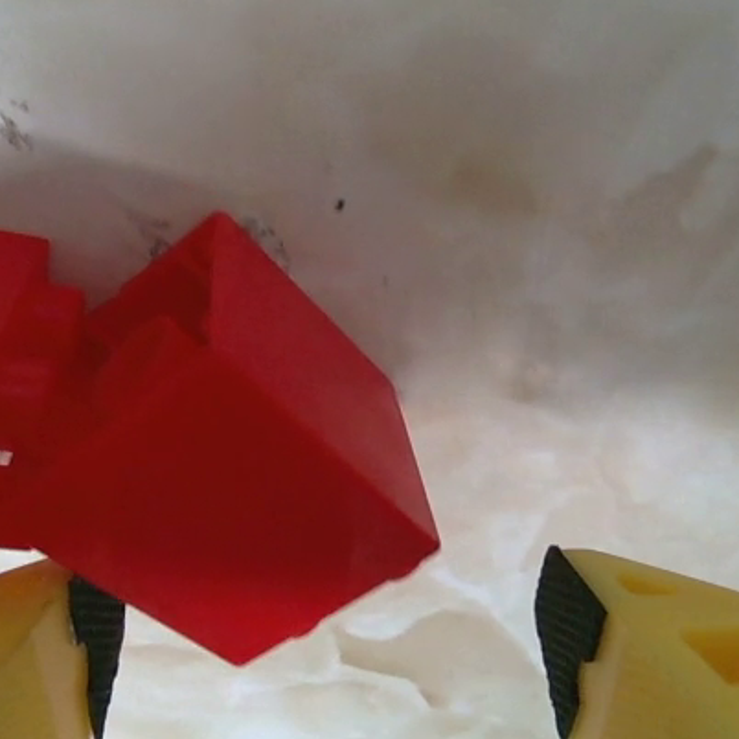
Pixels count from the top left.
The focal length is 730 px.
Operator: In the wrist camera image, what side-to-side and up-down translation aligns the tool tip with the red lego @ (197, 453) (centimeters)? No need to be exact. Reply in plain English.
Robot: The horizontal and vertical correction to target the red lego @ (197, 453) is 1 centimeter to the left and 3 centimeters up.
